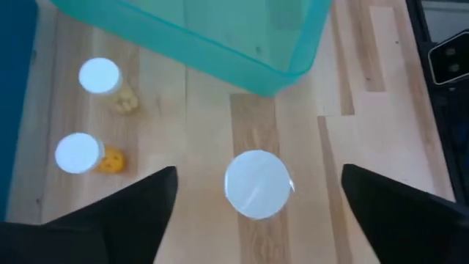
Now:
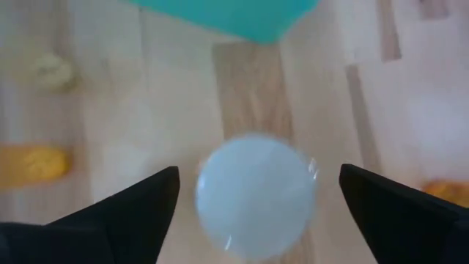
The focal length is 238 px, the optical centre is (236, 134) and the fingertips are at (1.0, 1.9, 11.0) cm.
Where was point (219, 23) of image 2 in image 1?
[236, 81]
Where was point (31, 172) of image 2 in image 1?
[103, 165]
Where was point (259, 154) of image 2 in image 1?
[260, 161]
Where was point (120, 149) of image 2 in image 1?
[161, 157]
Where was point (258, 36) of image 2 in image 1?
[261, 92]
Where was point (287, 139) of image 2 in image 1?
[277, 156]
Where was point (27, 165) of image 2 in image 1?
[103, 159]
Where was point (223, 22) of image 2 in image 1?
[239, 81]
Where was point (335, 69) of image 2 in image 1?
[310, 118]
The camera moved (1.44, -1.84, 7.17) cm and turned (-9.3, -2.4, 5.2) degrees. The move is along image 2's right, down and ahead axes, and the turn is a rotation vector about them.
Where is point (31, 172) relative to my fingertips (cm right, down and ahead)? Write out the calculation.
Match in image 1: (103, 165)
Lens distortion: small
Corrected for the turn = (103, 165) rotated by (9.3, 2.4, -5.2) degrees = (119, 137)
Shift in x = 119 - 31 = 88 px
Pixels from centre = 119 - 236 = -117 px
Depth = (focal length · move right - pixels from centre · move ahead) / shift = (238 · 1.44 - (-117) · 7.17) / 88 = (342.72 - (-838.89)) / 88 = 1181.61 / 88 = 13.4 cm
Right of the camera ≈ -11.7 cm
Down from the camera ≈ 2.2 cm
From the fingertips = (right, down, depth) - fingertips = (-11.7, 2.2, 13.4) - (1.0, 1.9, 11.0) = (-12.7, 0.3, 2.4) cm
Between the fingers? no
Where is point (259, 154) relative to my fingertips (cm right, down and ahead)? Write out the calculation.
Match in image 1: (260, 161)
Lens distortion: small
Corrected for the turn = (260, 161) rotated by (9.3, 2.4, -5.2) degrees = (271, 120)
Shift in y = 120 - 154 = -34 px
Pixels from centre = 120 - 134 = -14 px
Depth = (focal length · move down - pixels from centre · move ahead) / shift = (238 · (-1.84) - (-14) · 7.17) / (-34) = (-437.92 - (-100.38)) / (-34) = -337.54 / (-34) = 9.9 cm
Right of the camera = (x - centre x) · depth / focal length = (259 - 236) · 9.9 / 238 = 1.0 cm
Down from the camera = (y - centre y) · depth / focal length = (154 - 134) · 9.9 / 238 = 0.8 cm
From the fingertips = (right, down, depth) - fingertips = (1.0, 0.8, 9.9) - (1.0, 1.9, 11.0) = (0.0, -1.1, -1.1) cm
Between the fingers? maybe
